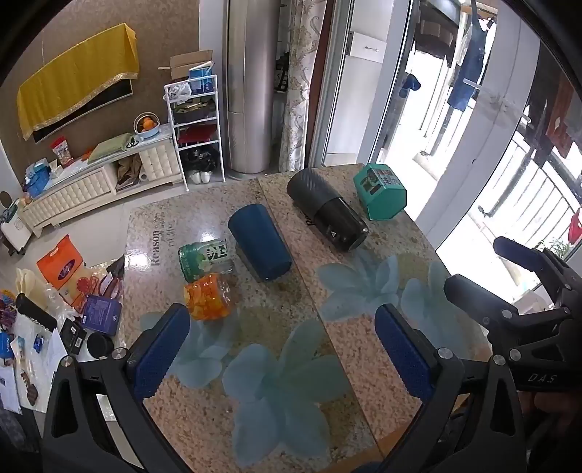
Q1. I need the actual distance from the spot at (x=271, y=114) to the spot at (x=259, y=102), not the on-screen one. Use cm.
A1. 18.0 cm

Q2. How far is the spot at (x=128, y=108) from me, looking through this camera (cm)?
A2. 110.7 cm

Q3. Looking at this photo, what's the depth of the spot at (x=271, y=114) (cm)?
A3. 143.3 cm

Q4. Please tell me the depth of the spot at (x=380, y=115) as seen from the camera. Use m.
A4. 0.952 m

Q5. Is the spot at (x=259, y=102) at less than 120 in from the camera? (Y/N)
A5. Y

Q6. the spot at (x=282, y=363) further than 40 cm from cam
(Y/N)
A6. N

